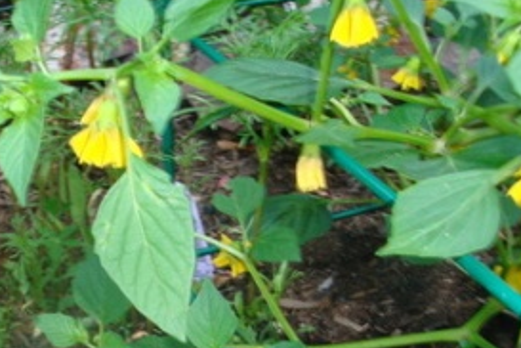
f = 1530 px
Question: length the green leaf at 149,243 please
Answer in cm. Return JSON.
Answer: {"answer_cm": 7}

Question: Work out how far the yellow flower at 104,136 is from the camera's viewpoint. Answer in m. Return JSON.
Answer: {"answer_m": 0.58}

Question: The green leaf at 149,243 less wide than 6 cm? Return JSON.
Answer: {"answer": true}

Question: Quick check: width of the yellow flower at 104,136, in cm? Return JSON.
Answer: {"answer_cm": 3}

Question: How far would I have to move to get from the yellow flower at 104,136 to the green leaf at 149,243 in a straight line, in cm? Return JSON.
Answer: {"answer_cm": 4}

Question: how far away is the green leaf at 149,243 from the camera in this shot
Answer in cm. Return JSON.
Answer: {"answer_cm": 58}

